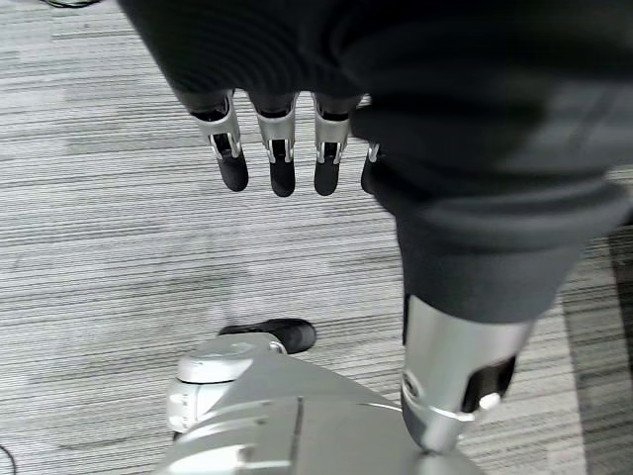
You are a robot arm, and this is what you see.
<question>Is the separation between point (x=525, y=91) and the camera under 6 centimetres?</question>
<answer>yep</answer>
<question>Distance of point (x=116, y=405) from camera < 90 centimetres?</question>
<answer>yep</answer>
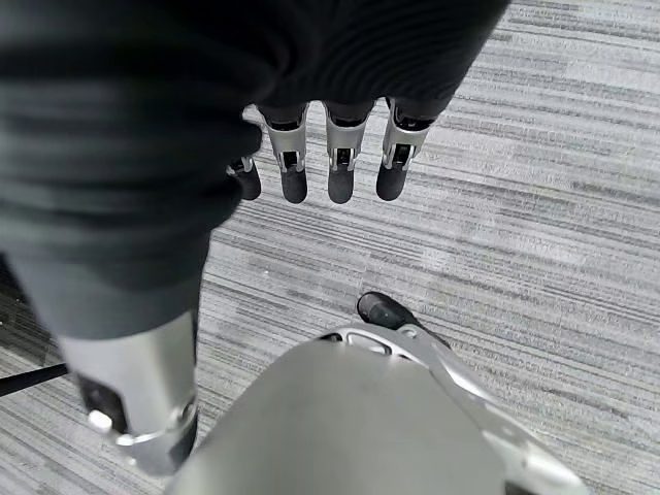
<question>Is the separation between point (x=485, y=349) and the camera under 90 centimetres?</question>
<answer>yep</answer>
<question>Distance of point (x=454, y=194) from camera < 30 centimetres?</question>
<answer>nope</answer>
